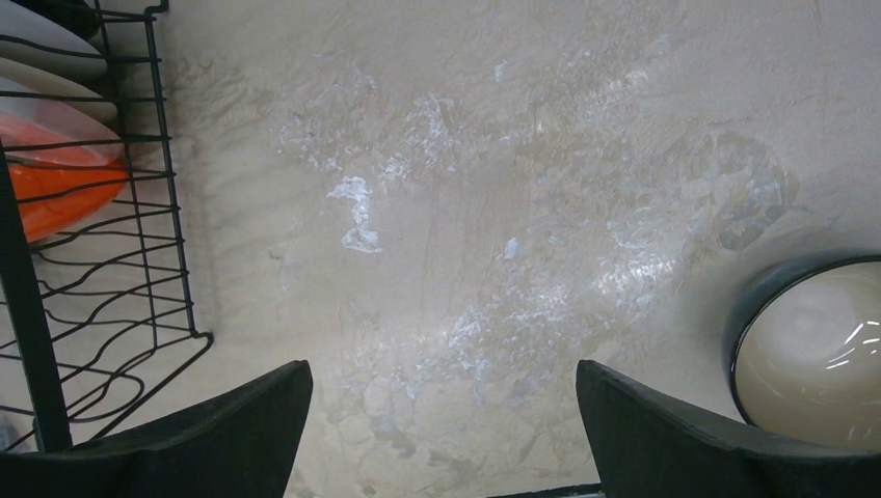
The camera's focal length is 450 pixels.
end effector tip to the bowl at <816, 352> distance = 11.0 inches
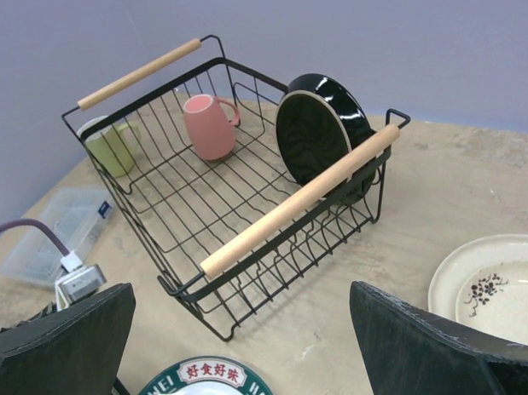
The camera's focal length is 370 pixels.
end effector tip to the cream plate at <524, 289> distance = 16.3 inches
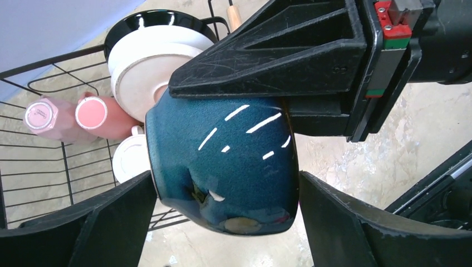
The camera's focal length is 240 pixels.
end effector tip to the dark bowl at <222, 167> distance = 1.7 inches
